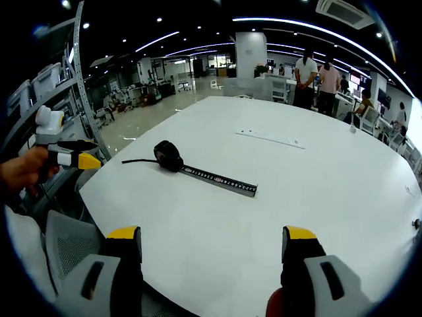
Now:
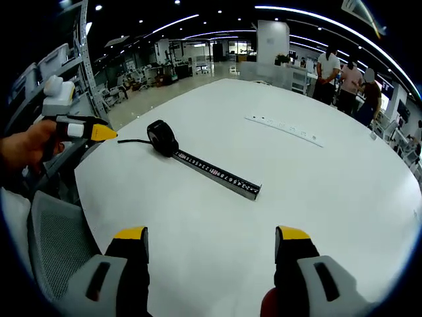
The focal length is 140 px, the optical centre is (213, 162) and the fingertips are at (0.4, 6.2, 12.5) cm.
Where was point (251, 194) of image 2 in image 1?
[250, 192]
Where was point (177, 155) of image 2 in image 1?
[183, 170]
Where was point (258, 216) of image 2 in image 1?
[257, 211]
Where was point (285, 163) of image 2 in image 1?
[274, 166]
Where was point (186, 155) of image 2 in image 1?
[191, 169]
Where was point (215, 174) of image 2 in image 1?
[219, 181]
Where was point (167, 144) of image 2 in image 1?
[173, 161]
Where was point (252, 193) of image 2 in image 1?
[251, 191]
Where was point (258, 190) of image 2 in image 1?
[255, 189]
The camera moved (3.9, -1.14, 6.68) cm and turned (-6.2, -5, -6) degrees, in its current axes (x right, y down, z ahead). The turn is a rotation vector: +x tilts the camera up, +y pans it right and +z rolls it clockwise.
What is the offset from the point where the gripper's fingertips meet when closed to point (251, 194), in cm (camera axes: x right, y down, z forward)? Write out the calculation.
In image 1: (250, 192)
Lens distortion: too large to triangulate
Depth ≈ 25.0 cm
Right of the camera ≈ 7.1 cm
Down from the camera ≈ 6.0 cm
From the fingertips = (right, down, depth) - fingertips = (7.1, 6.0, 25.0) - (0.4, 6.2, 12.5) = (6.7, -0.2, 12.5) cm
Is that point where the fingertips would close? no
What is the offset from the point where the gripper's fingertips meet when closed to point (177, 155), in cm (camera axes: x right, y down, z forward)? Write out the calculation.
In image 1: (183, 170)
Lens distortion: small
Without the rotation = (183, 170) rotated by (6.2, 5, 6) degrees = (196, 152)
Disparity in x = 196 - 177 = 19 px
Pixels from centre = 196 - 213 = -17 px
Depth = (focal length · move right - pixels from centre · move ahead) / disparity = (140 · 3.9 - (-17) · 6.68) / 19 = (546 - (-113.56)) / 19 = 659.56 / 19 = 34.7 cm
Right of the camera ≈ -9.3 cm
Down from the camera ≈ -1.8 cm
From the fingertips = (right, down, depth) - fingertips = (-9.3, -1.8, 34.7) - (0.4, 6.2, 12.5) = (-9.7, -8.0, 22.2) cm
Is that point where the fingertips would close? no
